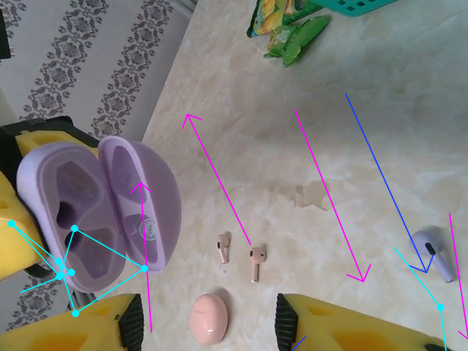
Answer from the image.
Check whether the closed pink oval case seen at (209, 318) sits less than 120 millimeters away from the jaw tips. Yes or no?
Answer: no
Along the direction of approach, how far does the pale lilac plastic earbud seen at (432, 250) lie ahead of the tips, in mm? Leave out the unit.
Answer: 89
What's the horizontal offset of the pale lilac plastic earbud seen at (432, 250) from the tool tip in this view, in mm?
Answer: right: 131
